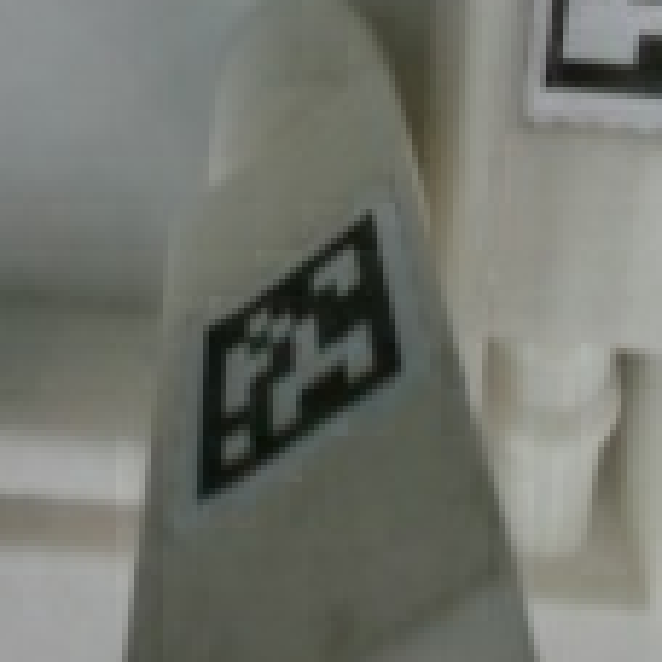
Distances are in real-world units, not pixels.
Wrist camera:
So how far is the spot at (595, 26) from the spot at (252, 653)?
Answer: 7.9cm
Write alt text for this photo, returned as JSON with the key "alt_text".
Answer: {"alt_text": "Blurry close-up of a tapered pale gripper finger with a black-and-white marker on it, in front of off-white surfaces and part of a second marker."}
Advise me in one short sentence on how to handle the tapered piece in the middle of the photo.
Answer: Hold it by its edges so you don't cover, scratch or peel the printed marker.
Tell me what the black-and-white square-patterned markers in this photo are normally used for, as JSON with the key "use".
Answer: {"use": "letting a camera identify and track position and orientation"}
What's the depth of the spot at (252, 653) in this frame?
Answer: 6.9cm
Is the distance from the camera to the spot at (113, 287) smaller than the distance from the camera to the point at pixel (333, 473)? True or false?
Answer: false
